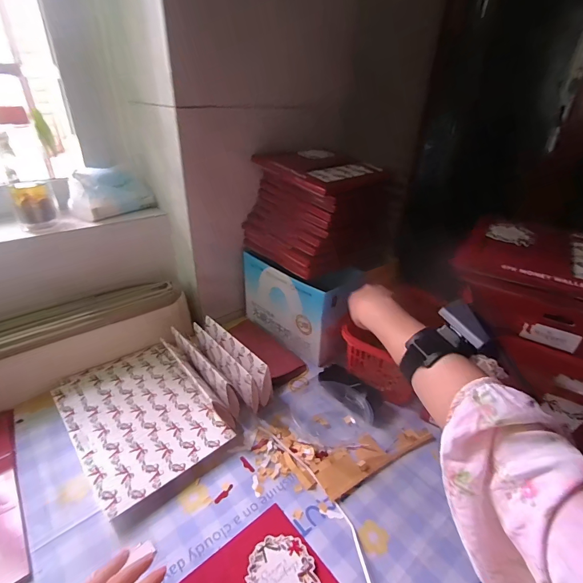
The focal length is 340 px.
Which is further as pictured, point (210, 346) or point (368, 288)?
point (210, 346)

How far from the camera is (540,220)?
4.842ft

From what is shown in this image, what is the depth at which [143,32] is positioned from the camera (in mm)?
520

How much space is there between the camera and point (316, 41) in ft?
2.10

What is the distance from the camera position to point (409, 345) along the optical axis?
0.37 m

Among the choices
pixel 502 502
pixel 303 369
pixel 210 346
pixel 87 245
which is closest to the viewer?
pixel 502 502

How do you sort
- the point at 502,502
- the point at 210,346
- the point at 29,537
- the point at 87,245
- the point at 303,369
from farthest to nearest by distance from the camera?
the point at 87,245
the point at 303,369
the point at 210,346
the point at 29,537
the point at 502,502

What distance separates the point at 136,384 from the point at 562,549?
0.55 meters

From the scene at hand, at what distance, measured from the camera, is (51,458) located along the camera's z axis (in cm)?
47.8

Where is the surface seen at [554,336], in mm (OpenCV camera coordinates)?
(304, 52, 396)

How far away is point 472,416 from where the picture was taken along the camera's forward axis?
0.921ft

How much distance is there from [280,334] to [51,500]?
425 millimetres

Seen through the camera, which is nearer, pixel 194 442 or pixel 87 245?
pixel 194 442

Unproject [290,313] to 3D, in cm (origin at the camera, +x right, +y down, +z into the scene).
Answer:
(-0.3, 4.3, 64.3)

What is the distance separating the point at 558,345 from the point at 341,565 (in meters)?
0.35

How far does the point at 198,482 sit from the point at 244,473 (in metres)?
0.06

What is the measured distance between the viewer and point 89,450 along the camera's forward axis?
457mm

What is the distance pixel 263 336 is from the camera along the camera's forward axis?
71.2cm

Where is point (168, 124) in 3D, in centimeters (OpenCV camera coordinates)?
(-19.6, -26.4, 55.6)

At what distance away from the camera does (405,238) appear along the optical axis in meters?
1.39

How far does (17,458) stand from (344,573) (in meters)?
0.44

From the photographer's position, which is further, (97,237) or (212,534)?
(97,237)

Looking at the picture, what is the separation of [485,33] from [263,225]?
1.26 meters
